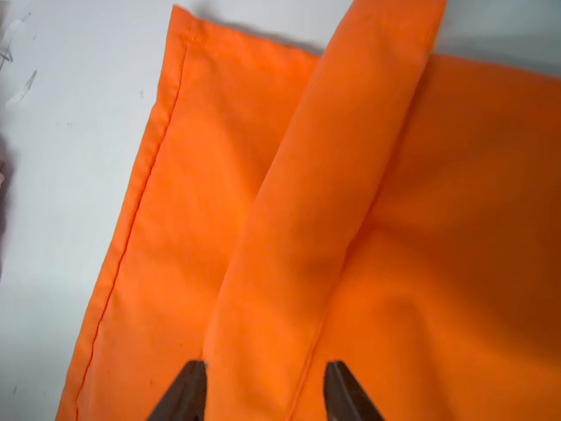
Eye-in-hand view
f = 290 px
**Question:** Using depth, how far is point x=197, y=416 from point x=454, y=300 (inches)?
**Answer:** 4.8 in

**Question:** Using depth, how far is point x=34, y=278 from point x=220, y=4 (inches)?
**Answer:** 10.7 in

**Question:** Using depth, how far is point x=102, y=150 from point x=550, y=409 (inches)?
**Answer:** 12.3 in

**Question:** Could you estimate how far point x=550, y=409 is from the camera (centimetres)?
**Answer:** 13.0 cm

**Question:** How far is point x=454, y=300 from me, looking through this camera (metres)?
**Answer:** 0.143 m

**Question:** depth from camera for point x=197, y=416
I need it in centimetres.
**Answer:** 8.4 cm

